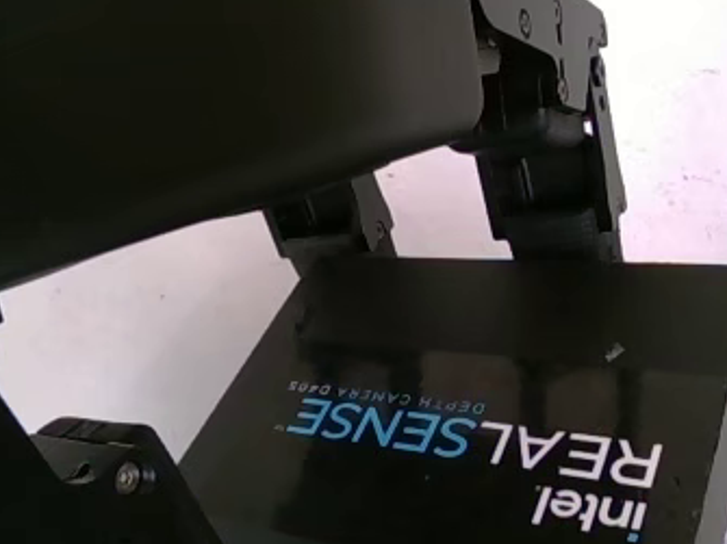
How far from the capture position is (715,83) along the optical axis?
0.28m

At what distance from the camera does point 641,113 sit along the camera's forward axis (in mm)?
278

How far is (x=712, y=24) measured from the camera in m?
0.29

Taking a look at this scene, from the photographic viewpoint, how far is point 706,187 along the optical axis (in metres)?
0.26
